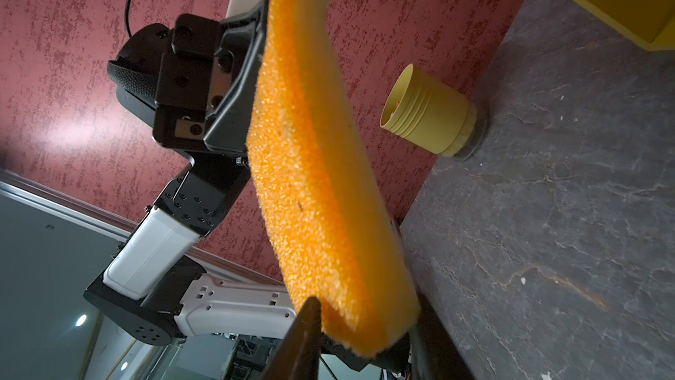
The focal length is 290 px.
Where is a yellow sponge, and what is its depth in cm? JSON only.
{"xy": [337, 245], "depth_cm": 7.9}
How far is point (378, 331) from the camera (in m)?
0.075
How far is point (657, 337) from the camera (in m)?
0.189
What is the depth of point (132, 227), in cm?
67.4
